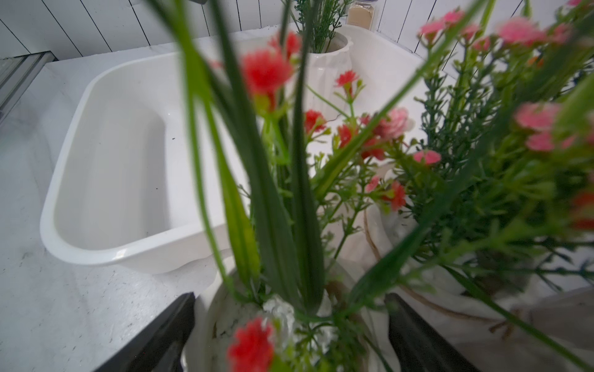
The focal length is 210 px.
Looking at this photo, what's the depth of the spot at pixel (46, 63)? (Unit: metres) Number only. 0.424
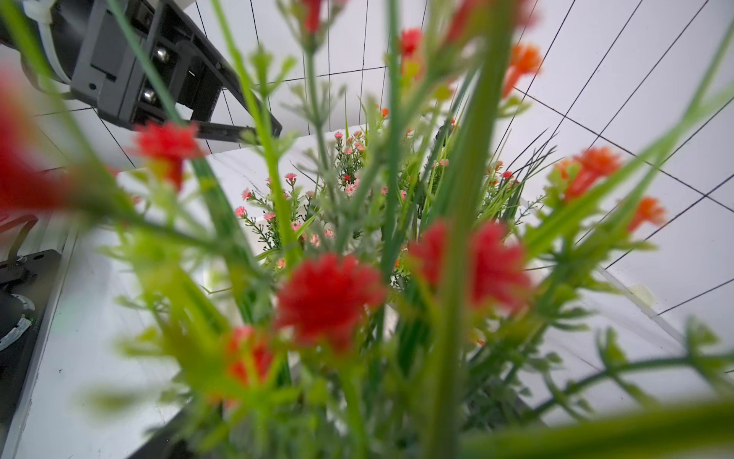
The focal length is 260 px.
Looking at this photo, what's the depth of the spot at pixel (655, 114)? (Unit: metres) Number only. 0.319
